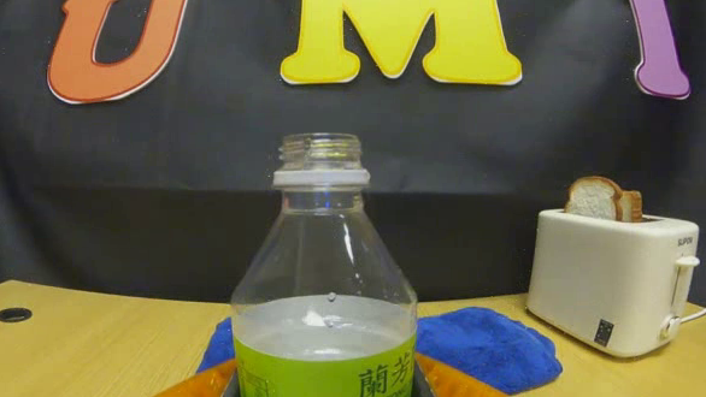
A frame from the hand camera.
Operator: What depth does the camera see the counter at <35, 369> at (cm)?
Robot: 22.1 cm or so.
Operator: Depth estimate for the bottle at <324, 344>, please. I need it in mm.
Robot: 93 mm or so.
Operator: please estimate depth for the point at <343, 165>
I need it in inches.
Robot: Estimated at 4.3 in.
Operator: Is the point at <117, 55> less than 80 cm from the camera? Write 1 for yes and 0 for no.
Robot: 1
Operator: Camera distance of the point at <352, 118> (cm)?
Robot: It's about 45.1 cm away.
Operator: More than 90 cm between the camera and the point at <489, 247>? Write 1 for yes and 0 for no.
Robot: 0
